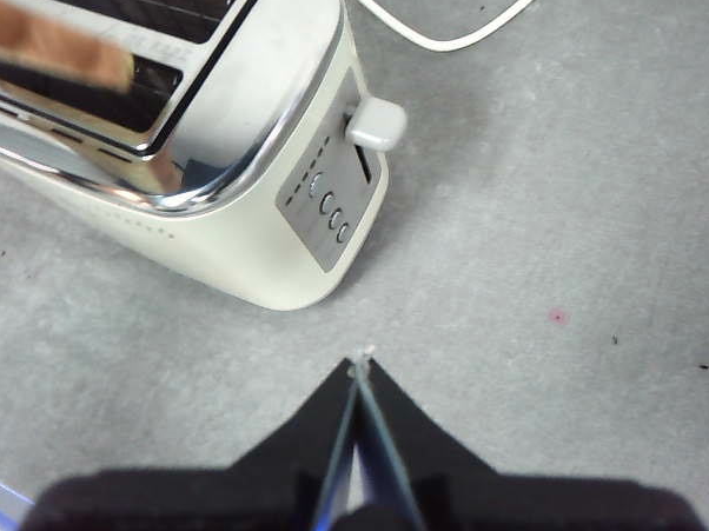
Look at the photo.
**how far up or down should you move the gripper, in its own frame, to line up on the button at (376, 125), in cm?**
4.0 centimeters up

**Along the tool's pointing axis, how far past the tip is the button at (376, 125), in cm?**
18.3 centimeters

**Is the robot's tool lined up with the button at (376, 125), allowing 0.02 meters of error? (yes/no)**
No

